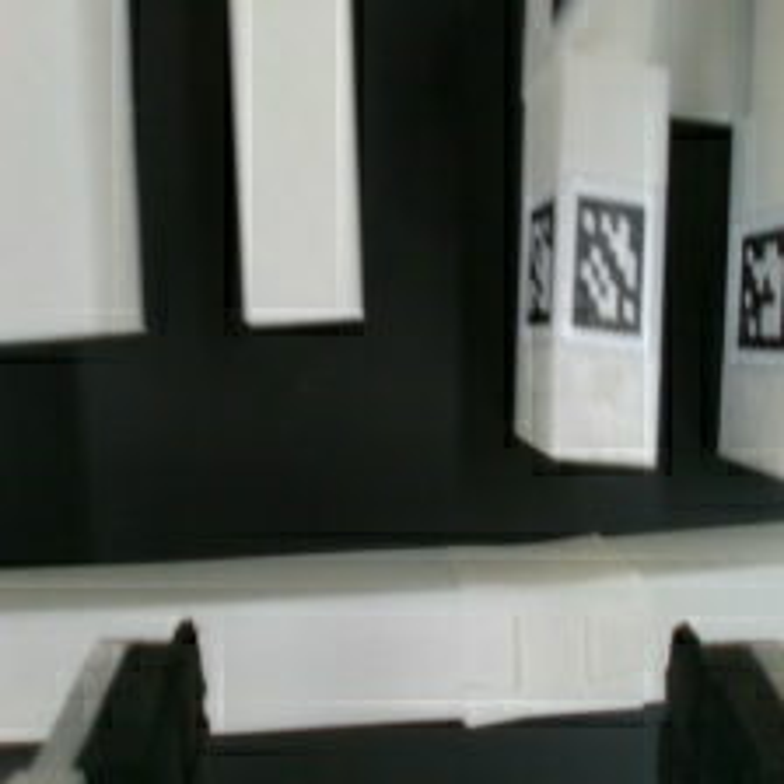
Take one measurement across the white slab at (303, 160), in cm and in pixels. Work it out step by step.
Physical span ≈ 3.1 cm
Edges: (240, 163), (356, 159)
Span in the image = √((356 − 240)² + (163 − 159)²) = 116 px
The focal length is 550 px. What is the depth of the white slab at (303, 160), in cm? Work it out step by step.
Depth = focal length × physical span / span in the image = 550 × 3.1 / 116 = 14.7 cm
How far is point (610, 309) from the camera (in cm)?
15.1
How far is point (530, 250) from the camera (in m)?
0.171
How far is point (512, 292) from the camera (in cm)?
18.0
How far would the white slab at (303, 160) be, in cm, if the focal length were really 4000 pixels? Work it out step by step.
Depth = focal length × physical span / span in the image = 4000 × 3.1 / 116 = 106.9 cm
